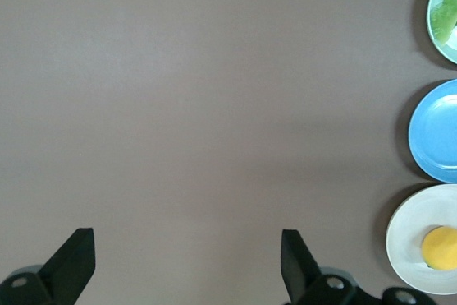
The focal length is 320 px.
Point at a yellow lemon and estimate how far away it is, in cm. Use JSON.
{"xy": [445, 246], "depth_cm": 58.4}
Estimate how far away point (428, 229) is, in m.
0.622
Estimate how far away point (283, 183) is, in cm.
63.4
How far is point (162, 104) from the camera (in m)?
0.625
